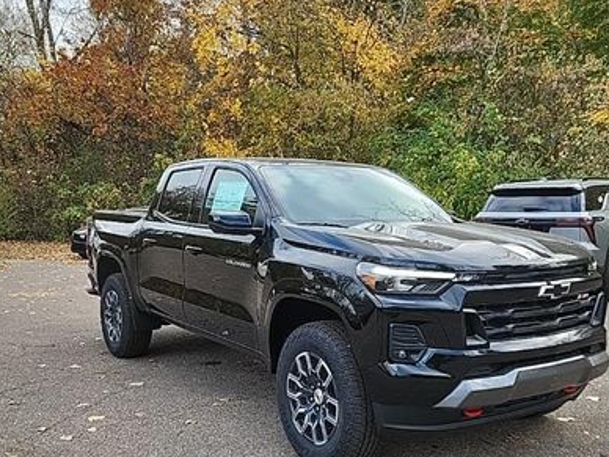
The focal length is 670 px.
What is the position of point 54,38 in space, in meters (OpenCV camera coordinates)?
(-8.53, -6.45, 24.04)

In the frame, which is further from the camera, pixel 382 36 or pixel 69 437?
pixel 382 36

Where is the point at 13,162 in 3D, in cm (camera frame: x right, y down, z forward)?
(-813, -181, 1947)

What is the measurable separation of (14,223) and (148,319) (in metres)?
14.9

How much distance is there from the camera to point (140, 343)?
20.0 ft

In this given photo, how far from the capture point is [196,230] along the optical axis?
4.99 metres

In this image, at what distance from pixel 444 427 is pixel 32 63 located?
2098 centimetres

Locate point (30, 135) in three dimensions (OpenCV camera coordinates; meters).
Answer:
(-7.59, -2.54, 19.36)

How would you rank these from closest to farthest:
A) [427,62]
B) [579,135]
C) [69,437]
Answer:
[69,437] < [579,135] < [427,62]

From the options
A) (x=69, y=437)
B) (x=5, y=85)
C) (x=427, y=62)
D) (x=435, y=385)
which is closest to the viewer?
(x=435, y=385)

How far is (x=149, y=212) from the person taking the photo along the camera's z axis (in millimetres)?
5839

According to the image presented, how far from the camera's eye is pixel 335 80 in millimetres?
14313

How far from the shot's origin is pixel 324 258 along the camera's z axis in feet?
11.9

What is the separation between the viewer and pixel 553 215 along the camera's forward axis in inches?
326

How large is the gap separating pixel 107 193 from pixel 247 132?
15.9 feet

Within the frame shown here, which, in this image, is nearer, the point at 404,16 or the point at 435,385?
the point at 435,385

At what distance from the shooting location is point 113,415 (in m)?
4.57

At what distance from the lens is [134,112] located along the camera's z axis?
1817cm

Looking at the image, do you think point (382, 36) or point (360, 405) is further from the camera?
point (382, 36)

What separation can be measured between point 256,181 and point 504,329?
1972 millimetres

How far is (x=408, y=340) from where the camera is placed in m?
3.22

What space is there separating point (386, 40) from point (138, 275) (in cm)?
1138

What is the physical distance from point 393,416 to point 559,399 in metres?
1.04
